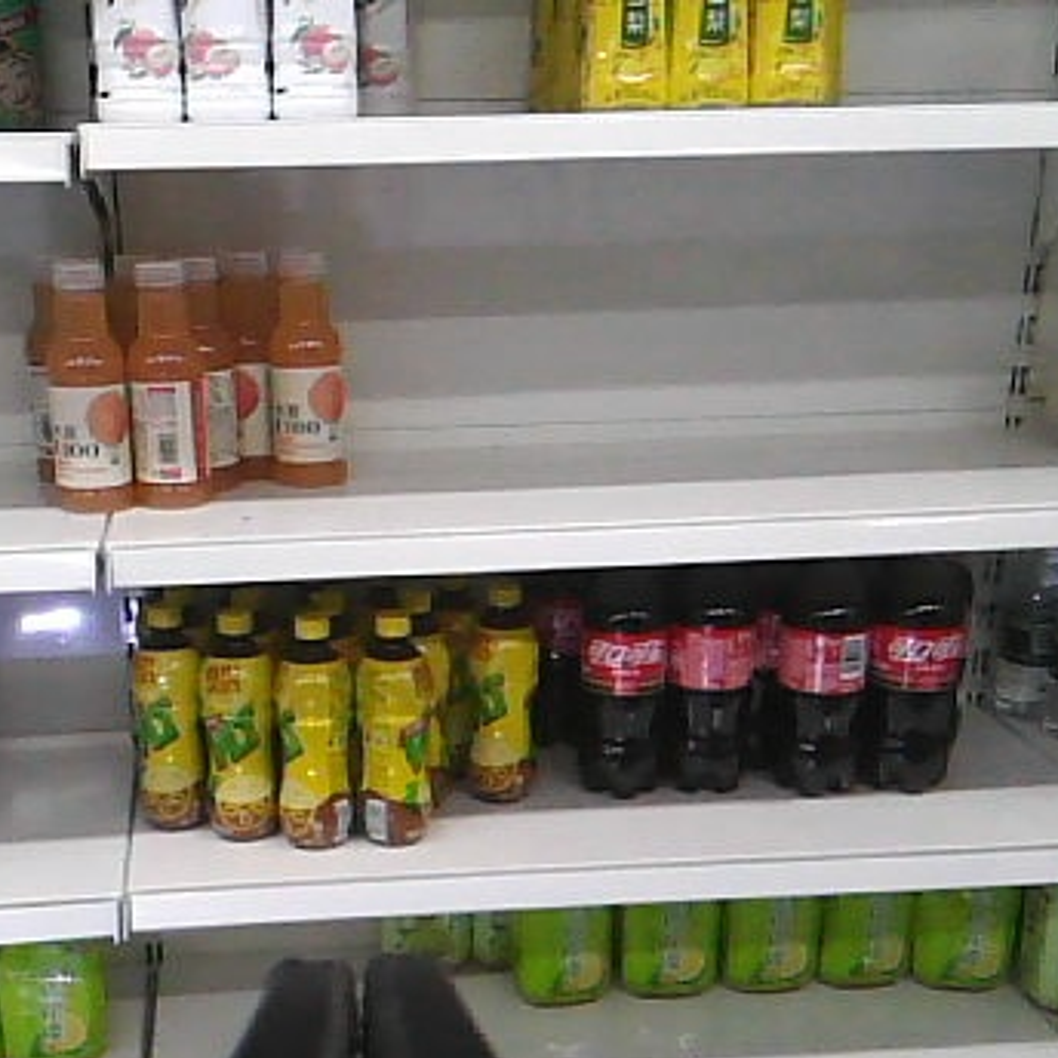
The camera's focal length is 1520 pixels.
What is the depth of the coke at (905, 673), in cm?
137.1
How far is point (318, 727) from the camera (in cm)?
128.8
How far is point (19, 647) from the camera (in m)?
1.550
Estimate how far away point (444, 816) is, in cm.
138.5
